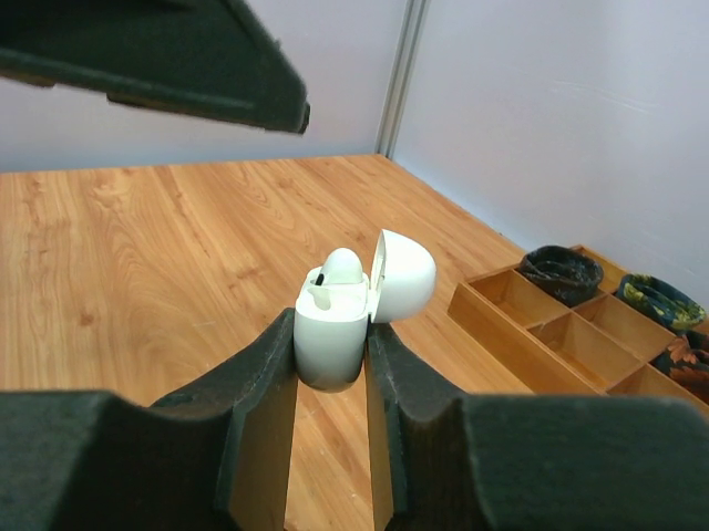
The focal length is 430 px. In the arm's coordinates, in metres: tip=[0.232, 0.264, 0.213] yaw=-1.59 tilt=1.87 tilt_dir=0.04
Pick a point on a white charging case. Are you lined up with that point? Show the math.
White charging case: pixel (328, 336)
Spot straight below the gripper: (332, 319)
Gap right in the picture ≈ -0.002 m
Gap up in the picture ≈ -0.030 m
Picture right, in the arm's axes = (cos(yaw), sin(yaw)) = (cos(-1.59), sin(-1.59)) = (-0.019, -1.000)
Picture up, in the arm's axes = (-sin(yaw), cos(yaw)) = (1.000, -0.019)
Move = gap right · picture right + gap up · picture up = -0.002 · (-0.019, -1.000) + (-0.030) · (1.000, -0.019) = (-0.030, 0.003) m
Target = tip + move = (0.232, 0.264) + (-0.030, 0.003) = (0.202, 0.267) m
Length of the move = √((-0.030)² + 0.003²) = 0.030 m
Lined up (within 0.02 m)? 0.030 ≥ 0.02, so no
